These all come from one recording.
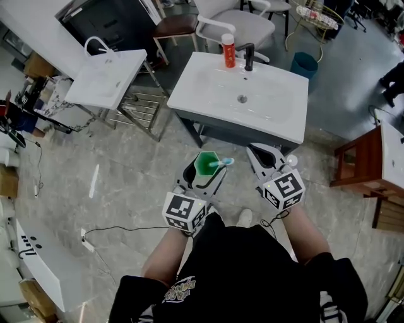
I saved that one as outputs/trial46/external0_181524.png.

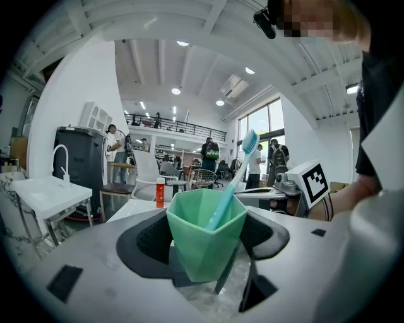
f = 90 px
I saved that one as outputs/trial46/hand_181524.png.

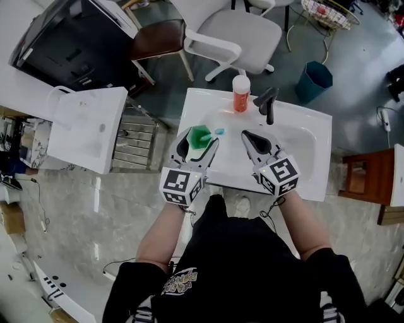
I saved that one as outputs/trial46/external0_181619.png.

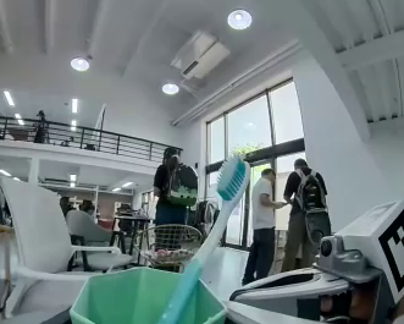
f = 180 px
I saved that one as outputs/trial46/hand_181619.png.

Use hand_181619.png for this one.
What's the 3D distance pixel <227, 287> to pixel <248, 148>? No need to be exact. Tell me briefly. Estimated: 410 cm.
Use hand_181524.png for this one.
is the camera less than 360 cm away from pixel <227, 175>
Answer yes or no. no
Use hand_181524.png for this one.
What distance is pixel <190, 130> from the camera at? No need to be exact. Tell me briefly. Its depth is about 625 cm.
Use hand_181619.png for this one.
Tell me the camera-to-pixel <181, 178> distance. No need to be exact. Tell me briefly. Roughly 188 cm.
